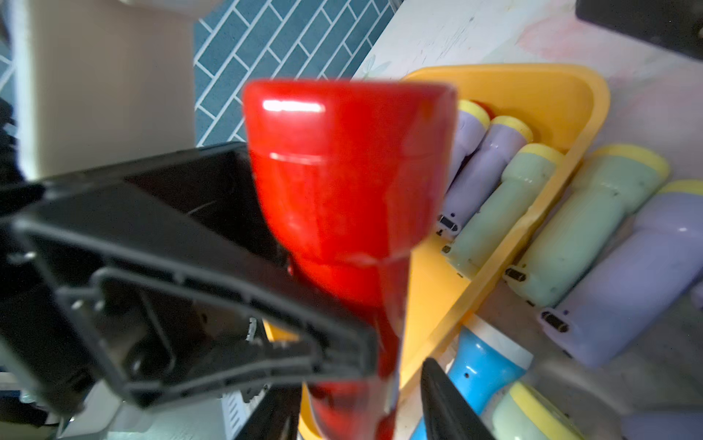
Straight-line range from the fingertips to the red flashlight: 0.082 metres.
